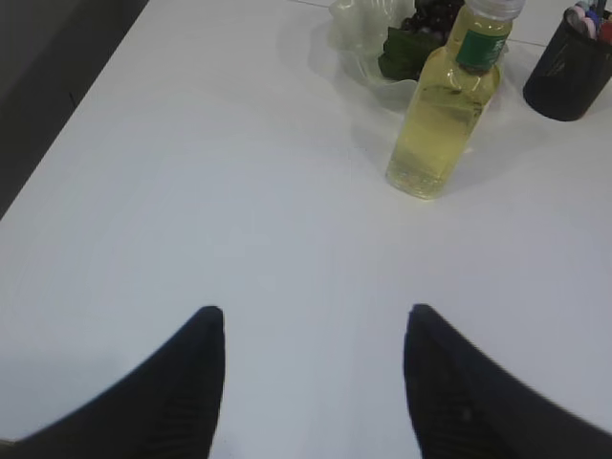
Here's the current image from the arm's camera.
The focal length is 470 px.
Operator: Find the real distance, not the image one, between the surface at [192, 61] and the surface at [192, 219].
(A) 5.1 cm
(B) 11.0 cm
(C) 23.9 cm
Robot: (C) 23.9 cm
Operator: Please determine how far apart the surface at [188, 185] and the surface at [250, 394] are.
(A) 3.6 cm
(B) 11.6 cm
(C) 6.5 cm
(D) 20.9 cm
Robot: (D) 20.9 cm
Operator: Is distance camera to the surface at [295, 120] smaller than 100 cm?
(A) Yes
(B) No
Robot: (A) Yes
